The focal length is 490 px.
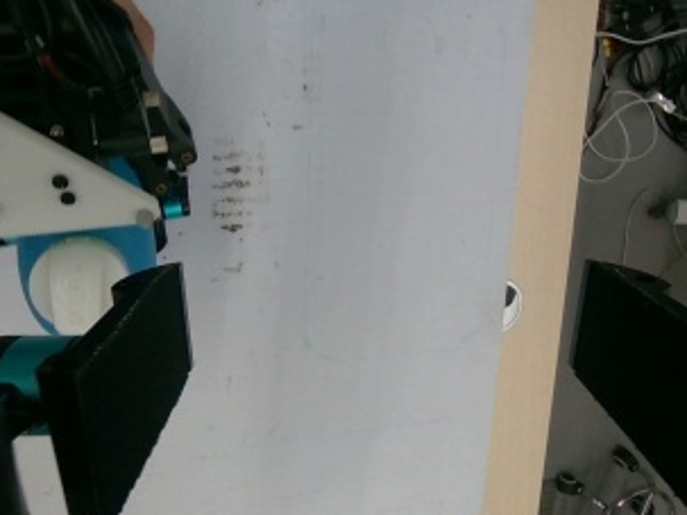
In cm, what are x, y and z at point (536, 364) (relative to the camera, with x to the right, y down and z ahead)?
(21.1, 11.7, 54.5)

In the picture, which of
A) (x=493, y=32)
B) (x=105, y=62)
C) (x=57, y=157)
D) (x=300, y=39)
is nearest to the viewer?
(x=57, y=157)

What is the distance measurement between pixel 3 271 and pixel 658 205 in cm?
162.0

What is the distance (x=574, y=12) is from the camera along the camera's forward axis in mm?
487

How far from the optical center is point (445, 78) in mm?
431

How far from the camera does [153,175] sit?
0.731 feet

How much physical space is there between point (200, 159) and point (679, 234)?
1.596 meters

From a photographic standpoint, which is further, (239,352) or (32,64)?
(239,352)

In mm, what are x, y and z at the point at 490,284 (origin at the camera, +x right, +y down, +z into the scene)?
(142, 26, 482)

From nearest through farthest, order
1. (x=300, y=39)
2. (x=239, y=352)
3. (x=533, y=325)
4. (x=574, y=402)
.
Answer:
(x=300, y=39) → (x=239, y=352) → (x=533, y=325) → (x=574, y=402)

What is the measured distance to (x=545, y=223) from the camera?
1.701ft

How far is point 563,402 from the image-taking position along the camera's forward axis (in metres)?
1.470

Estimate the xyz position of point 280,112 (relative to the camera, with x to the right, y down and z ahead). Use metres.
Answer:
(-0.050, -0.114, 0.387)

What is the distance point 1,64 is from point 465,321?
420mm

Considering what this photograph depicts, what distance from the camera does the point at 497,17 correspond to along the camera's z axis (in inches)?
17.25

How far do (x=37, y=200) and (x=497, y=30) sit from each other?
0.418 meters

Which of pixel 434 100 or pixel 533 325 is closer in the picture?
pixel 434 100

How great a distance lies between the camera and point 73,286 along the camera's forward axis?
0.170 metres

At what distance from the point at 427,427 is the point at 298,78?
34.4cm

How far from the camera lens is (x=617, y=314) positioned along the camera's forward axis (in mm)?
91

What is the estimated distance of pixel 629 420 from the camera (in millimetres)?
89

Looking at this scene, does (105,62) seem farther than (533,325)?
No

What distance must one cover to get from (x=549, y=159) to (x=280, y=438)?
0.379 m
